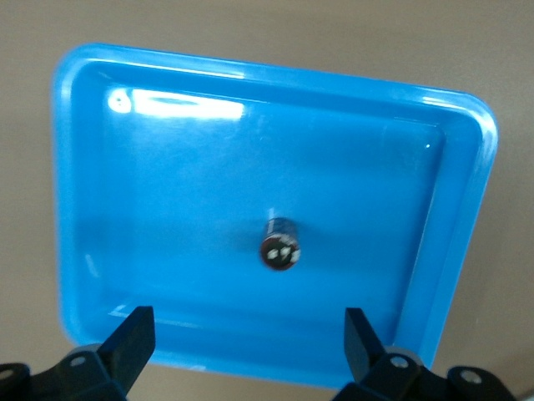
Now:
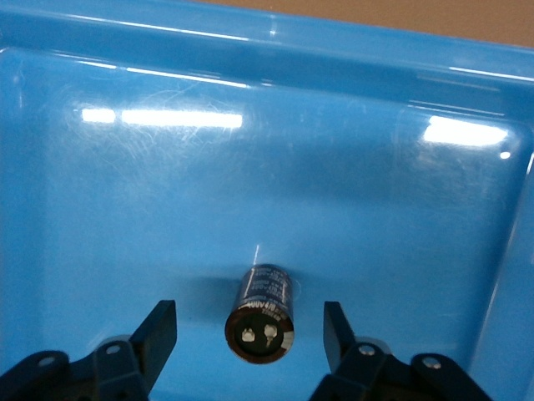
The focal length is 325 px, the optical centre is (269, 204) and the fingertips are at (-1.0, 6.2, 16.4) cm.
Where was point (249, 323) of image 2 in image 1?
[273, 247]
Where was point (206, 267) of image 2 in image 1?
[240, 221]
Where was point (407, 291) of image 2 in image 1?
[370, 233]
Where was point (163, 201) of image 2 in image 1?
[213, 178]
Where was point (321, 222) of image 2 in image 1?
[315, 189]
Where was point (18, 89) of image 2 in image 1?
[118, 107]
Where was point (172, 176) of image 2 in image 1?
[219, 162]
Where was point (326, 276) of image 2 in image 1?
[318, 224]
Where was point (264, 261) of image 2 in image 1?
[279, 215]
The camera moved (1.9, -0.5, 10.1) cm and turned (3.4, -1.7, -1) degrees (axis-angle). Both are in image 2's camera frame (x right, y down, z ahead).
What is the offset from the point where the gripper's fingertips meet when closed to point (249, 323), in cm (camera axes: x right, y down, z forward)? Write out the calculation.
Same point in image 1: (273, 247)
Lens distortion: small
Corrected for the turn = (273, 247) rotated by (-3.4, 1.7, 1) degrees = (282, 267)
Parallax in y = 267 - 323 = -56 px
Pixels from centre = 267 - 204 = 63 px
Depth = (focal length * move down - pixels from centre * move ahead) / parallax = (325 * (-0.5) - 63 * 10.1) / (-56) = (-162.5 - 636.3) / (-56) = -798.8 / (-56) = 14.3 cm
Right of the camera = (x - centre x) * depth / focal length = (249 - 269) * 14.3 / 325 = -0.9 cm
Down from the camera = (y - centre y) * depth / focal length = (323 - 204) * 14.3 / 325 = 5.2 cm
Offset = (right, down, depth) - fingertips = (-0.9, 5.2, 14.3) - (-1.0, 6.2, 16.4) = (0.1, -1.0, -2.1) cm
Between the fingers? maybe
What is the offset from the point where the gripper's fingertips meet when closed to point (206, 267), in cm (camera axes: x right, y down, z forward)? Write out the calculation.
Same point in image 1: (240, 221)
Lens distortion: small
Corrected for the turn = (240, 221) rotated by (-3.4, 1.7, 1) degrees = (249, 240)
Parallax in x = 249 - 206 = 43 px
Pixels from centre = 249 - 269 = -20 px
Depth = (focal length * move right - pixels from centre * move ahead) / parallax = (325 * 1.9 - (-20) * 10.1) / 43 = (617.5 - (-202)) / 43 = 819.5 / 43 = 19.1 cm
Right of the camera = (x - centre x) * depth / focal length = (206 - 269) * 19.1 / 325 = -3.7 cm
Down from the camera = (y - centre y) * depth / focal length = (267 - 204) * 19.1 / 325 = 3.7 cm
Offset = (right, down, depth) - fingertips = (-3.7, 3.7, 19.1) - (-1.0, 6.2, 16.4) = (-2.7, -2.5, 2.7) cm
Between the fingers? no
